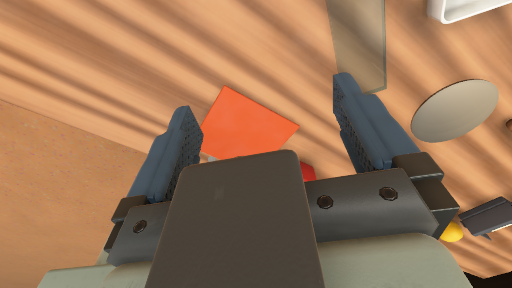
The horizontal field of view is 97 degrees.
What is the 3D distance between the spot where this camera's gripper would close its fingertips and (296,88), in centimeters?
16.6

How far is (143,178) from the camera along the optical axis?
4.24 inches

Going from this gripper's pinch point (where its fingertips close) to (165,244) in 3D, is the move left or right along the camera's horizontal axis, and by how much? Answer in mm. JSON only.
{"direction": "left", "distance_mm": 22}

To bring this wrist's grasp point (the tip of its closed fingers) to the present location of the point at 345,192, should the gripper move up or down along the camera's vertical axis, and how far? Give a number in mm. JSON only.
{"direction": "down", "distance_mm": 40}

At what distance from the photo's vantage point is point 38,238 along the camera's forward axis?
2.28 meters

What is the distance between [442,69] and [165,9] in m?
0.34

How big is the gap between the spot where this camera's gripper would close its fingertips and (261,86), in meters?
0.16

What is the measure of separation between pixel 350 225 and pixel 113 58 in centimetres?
32.2

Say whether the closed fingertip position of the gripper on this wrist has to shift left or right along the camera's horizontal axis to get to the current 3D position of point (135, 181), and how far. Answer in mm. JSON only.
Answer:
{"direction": "left", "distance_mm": 61}

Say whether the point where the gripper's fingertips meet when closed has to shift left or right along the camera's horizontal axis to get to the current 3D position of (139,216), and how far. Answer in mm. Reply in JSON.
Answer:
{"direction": "left", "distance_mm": 45}

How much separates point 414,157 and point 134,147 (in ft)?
1.29

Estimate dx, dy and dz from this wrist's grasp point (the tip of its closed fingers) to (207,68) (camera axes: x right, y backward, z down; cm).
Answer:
(-6.5, -13.0, -7.1)

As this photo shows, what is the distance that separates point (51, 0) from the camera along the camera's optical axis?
23.7cm

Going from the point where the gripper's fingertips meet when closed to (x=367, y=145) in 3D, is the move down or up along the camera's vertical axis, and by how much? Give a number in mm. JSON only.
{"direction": "down", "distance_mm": 26}

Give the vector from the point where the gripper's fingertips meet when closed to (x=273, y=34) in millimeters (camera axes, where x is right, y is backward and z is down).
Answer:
(16, -103, -101)

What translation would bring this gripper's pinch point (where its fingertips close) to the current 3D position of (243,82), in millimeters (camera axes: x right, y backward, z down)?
(-21, -143, -56)

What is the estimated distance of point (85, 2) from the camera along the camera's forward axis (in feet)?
0.78

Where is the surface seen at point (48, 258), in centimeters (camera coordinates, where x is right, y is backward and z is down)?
(-240.0, -261.7, 132.4)

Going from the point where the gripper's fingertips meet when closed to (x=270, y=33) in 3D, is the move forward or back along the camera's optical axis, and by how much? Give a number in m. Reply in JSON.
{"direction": "forward", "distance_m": 0.103}

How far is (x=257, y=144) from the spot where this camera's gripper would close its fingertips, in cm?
21.4
